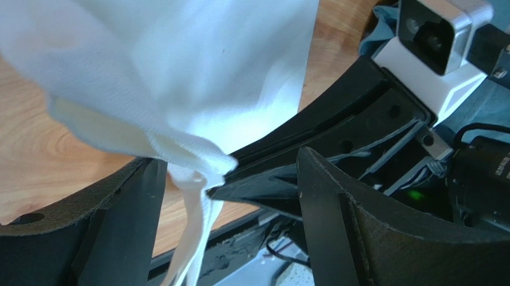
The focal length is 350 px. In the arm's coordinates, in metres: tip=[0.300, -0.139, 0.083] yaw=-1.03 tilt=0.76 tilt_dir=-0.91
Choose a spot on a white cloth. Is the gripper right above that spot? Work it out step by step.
White cloth: at (151, 6)
Where the gripper would land: (136, 68)
Gap right in the image ≈ 0.016 m
Gap up in the image ≈ 0.031 m
Image right, in the arm's axes = (cos(yaw), sin(yaw)) = (cos(-1.03), sin(-1.03)) = (0.515, -0.857)
Image up, in the arm's axes = (-sin(yaw), cos(yaw)) = (0.857, 0.515)
Move = gap right * image right + gap up * image up = 0.016 * (0.515, -0.857) + 0.031 * (0.857, 0.515) = (0.035, 0.002) m
Target = tip + move = (0.300, -0.139) + (0.035, 0.002) = (0.335, -0.137) m
Length of the move = sqrt(0.035^2 + 0.002^2) = 0.035 m
Lined up (within 0.02 m)? 0.035 >= 0.02, so no
